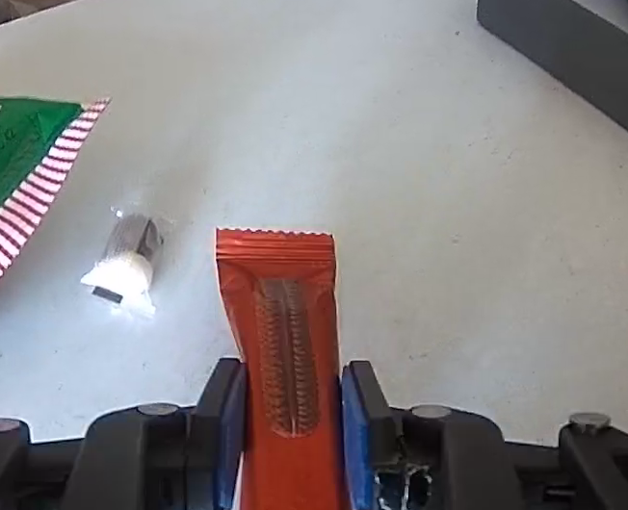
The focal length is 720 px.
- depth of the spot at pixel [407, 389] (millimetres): 198
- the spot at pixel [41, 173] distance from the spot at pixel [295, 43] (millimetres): 193
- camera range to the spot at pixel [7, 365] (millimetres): 199
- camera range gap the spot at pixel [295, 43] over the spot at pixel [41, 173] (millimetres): 162
